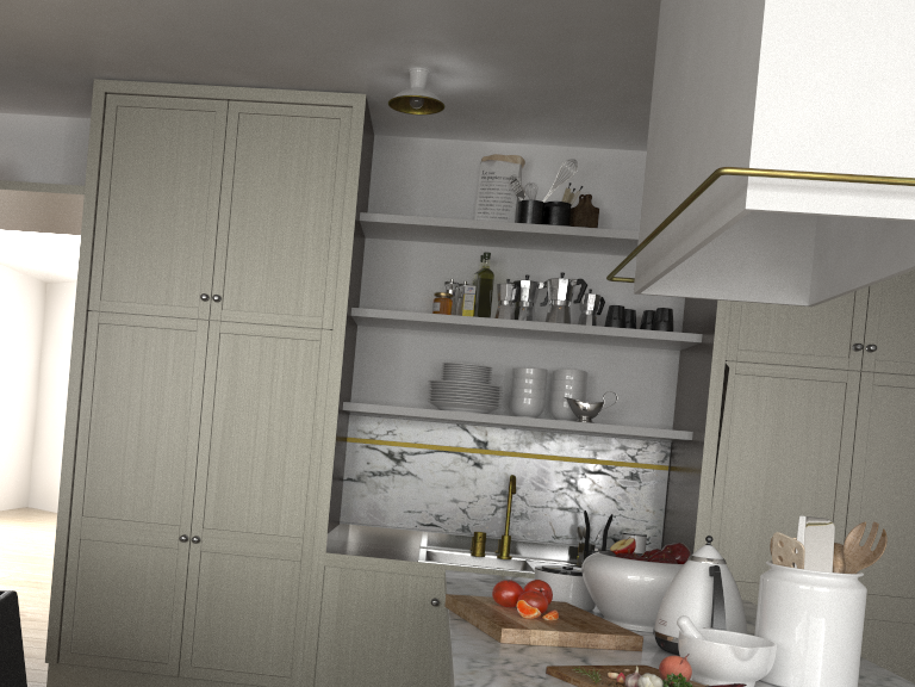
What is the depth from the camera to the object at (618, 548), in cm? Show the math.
Edge pixels: (584, 538), (647, 538)
Actual size across the line of sight ≈ 25.2 cm
Apparent size = 647 − 584 = 63 px
Focal length ≈ 1060 px
Depth = focal length × actual size ÷ apparent size = 1060 × 25.2 ÷ 63 = 424.0 cm
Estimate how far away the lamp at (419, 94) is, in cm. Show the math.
Edge pixels: (388, 105), (444, 105)
Actual size across the line of sight ≈ 19.4 cm
Apparent size = 444 − 388 = 56 px
Depth = focal length × actual size ÷ apparent size = 1060 × 19.4 ÷ 56 = 367.2 cm
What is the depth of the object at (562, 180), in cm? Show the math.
Edge pixels: (575, 159), (544, 202)
Actual size across the line of sight ≈ 20.9 cm
Apparent size = √((575 − 544)² + (202 − 159)²) = 53 px
Depth = focal length × actual size ÷ apparent size = 1060 × 20.9 ÷ 53 = 418.0 cm
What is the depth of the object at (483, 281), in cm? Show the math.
Edge pixels: (483, 252), (483, 317)
Actual size across the line of sight ≈ 26.4 cm
Apparent size = 317 − 252 = 65 px
Depth = focal length × actual size ÷ apparent size = 1060 × 26.4 ÷ 65 = 430.5 cm
